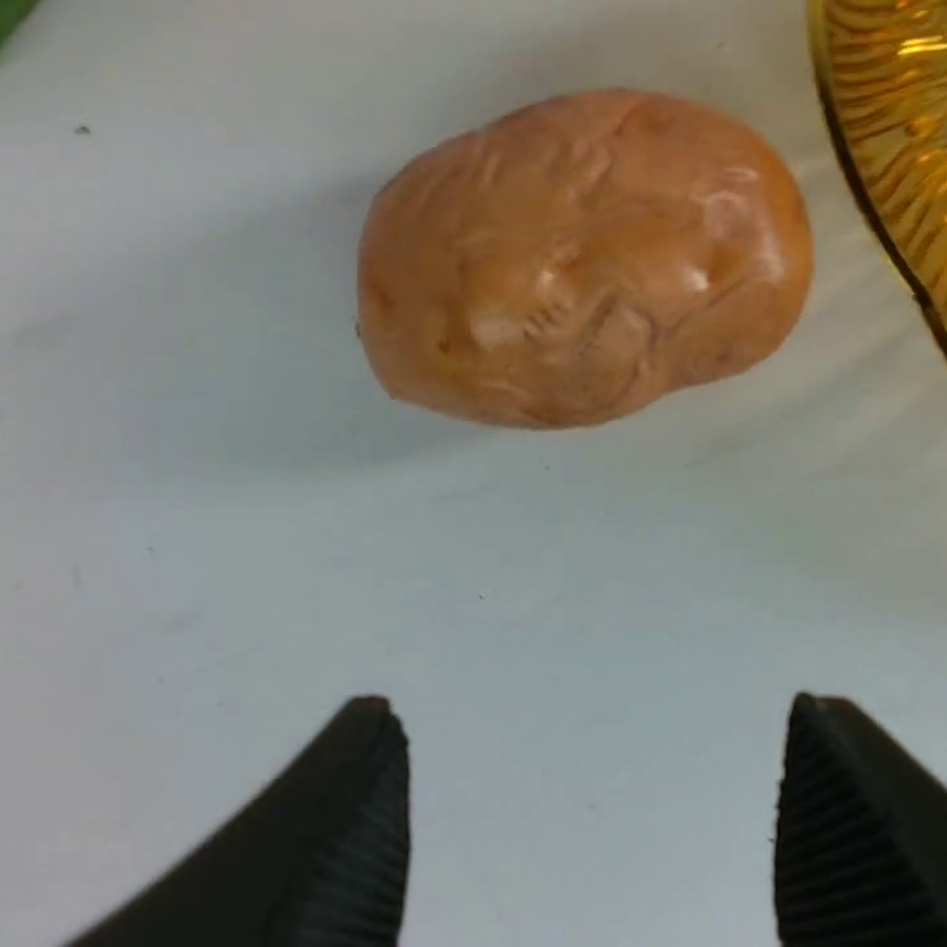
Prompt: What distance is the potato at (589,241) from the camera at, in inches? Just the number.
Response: 8.9

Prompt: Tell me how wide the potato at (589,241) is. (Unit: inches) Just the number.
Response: 2.5

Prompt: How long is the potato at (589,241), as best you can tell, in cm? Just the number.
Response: 9.5

